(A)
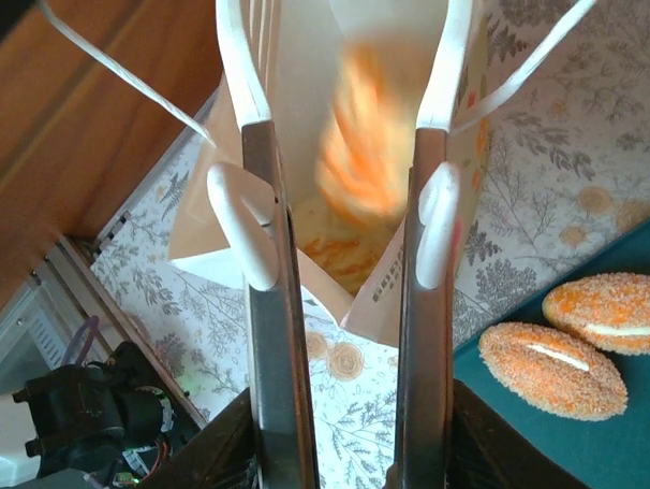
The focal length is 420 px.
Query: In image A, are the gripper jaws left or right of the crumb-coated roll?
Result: left
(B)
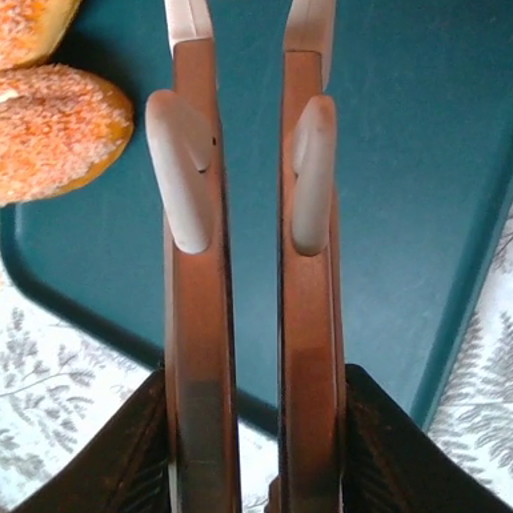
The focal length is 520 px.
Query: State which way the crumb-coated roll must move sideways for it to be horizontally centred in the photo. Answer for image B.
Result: right
